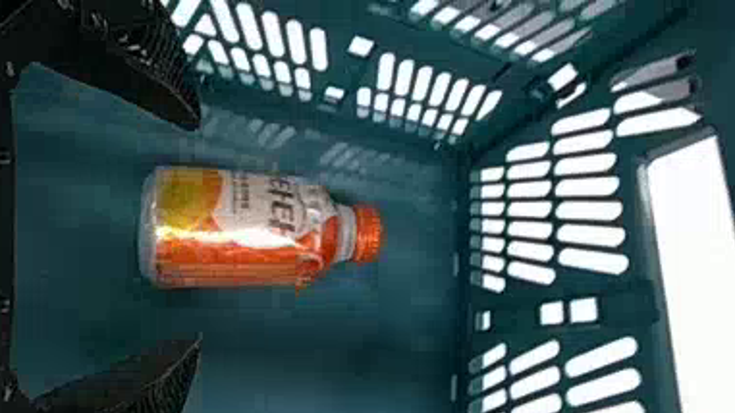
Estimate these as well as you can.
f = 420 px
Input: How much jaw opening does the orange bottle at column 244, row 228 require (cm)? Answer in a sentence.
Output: The width of the orange bottle at column 244, row 228 is 6.4 centimetres.
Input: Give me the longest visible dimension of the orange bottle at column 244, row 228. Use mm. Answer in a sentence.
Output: In real life, the orange bottle at column 244, row 228 is about 140 millimetres long.
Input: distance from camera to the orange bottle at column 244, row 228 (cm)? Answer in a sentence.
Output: From where the picture was taken, the orange bottle at column 244, row 228 is about 23.2 centimetres away.
